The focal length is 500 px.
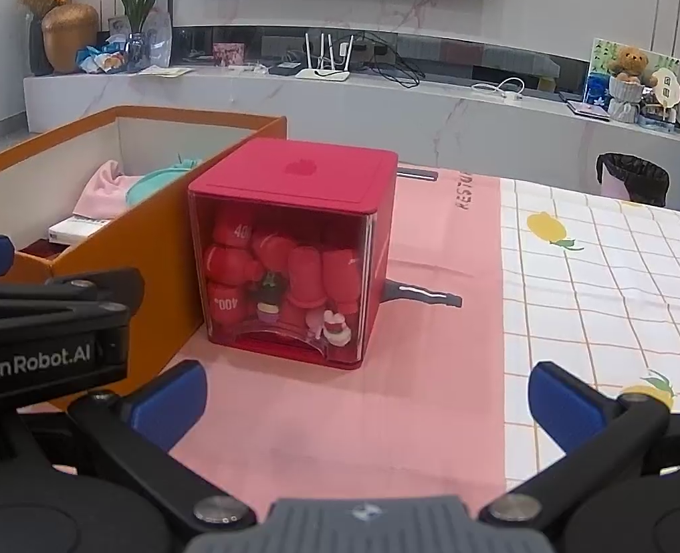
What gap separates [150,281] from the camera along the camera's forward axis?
29.7cm

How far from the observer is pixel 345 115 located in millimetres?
1812

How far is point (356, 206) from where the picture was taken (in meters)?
0.28

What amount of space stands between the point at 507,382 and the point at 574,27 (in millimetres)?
1844

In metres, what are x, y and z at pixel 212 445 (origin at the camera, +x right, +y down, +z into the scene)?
(-0.076, 0.100, 0.280)

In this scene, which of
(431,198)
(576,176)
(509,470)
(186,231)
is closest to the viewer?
(509,470)

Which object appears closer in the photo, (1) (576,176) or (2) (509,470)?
(2) (509,470)

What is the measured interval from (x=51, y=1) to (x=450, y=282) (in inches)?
101.81

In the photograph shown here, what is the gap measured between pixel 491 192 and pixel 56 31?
7.617 feet

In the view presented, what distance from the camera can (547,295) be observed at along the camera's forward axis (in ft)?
1.40

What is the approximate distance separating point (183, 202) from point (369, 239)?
12.3cm

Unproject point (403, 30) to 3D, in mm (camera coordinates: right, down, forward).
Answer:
(246, -981, 1828)

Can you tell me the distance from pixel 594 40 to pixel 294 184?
1.88m

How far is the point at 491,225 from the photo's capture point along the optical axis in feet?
1.75

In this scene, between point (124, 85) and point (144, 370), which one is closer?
point (144, 370)

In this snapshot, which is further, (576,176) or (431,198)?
(576,176)

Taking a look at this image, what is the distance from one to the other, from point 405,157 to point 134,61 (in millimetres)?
1325

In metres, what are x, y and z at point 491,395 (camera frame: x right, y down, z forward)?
(0.100, 0.081, 0.320)

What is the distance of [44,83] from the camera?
209.5 cm

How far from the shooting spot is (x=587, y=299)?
16.58 inches

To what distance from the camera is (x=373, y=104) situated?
1764 millimetres

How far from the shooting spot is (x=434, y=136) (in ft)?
5.78

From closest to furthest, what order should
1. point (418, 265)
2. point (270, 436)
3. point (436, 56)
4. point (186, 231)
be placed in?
point (270, 436), point (186, 231), point (418, 265), point (436, 56)
